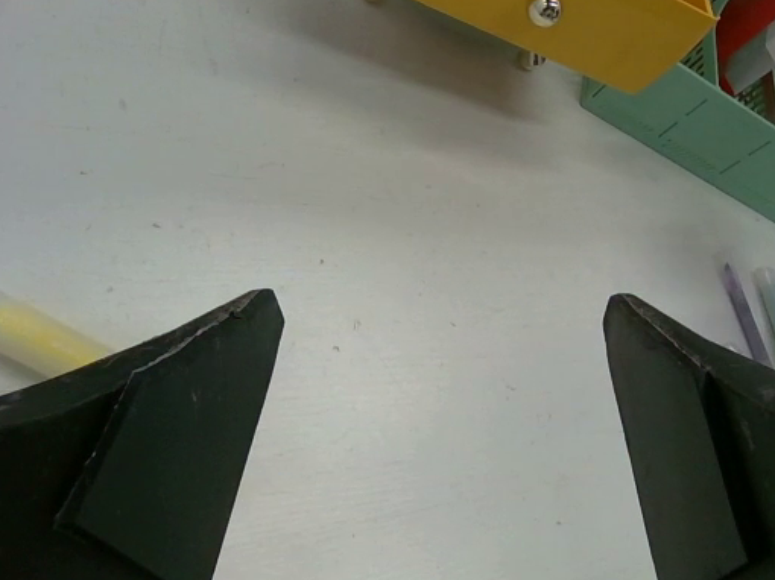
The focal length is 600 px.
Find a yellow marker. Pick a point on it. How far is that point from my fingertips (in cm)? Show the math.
Where the fingertips would meet: at (439, 305), depth ~ 14.9 cm
Yellow marker: at (25, 334), depth ~ 27.1 cm
Forward = object depth - fingertip depth = 27.1 - 14.9 = 12.2 cm
Right of the fingertips ~ -19.5 cm
Down from the fingertips ~ 2.8 cm
Straight-line distance = sqrt(forward**2 + right**2 + down**2) = sqrt(12.2**2 + (-19.5)**2 + 2.8**2) = 23.2 cm
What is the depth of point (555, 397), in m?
0.408
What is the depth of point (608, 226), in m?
0.508
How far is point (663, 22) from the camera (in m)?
0.374
